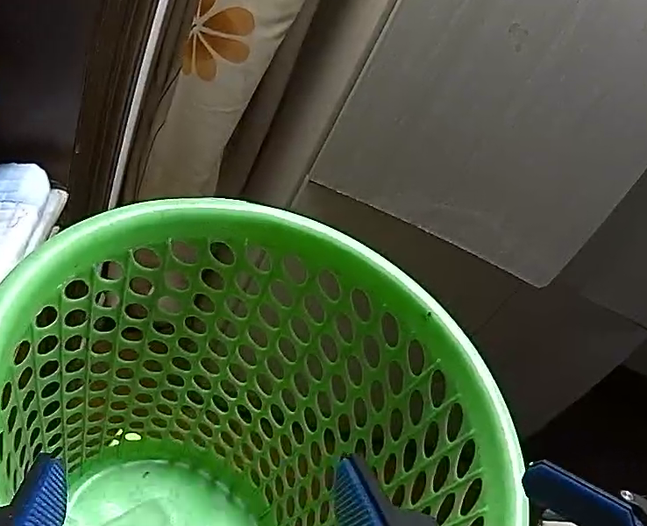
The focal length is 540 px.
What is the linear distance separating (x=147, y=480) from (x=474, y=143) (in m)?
0.464

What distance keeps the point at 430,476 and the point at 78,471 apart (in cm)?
25.6

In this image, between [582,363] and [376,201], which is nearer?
[376,201]

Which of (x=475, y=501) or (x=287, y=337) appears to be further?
(x=287, y=337)

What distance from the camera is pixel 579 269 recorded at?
717mm

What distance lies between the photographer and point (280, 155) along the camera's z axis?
726 mm

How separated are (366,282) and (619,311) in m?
0.652

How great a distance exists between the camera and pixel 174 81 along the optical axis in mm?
608

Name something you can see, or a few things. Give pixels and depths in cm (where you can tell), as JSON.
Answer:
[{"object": "pale cabinet", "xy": [593, 20], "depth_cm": 46.0}, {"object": "green mesh basket", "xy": [478, 432]}]

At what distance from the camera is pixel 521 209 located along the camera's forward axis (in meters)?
0.615

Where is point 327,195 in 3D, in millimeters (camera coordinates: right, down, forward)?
(6, -76, 613)

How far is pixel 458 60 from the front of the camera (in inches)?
19.76

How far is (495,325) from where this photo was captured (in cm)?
78.6

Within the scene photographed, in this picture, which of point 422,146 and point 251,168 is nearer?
point 422,146

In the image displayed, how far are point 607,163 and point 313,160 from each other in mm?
349

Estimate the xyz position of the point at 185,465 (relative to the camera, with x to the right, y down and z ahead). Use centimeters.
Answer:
(-11.2, 17.0, 41.8)

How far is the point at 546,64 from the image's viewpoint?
49.6cm

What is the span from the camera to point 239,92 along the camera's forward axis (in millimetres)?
616
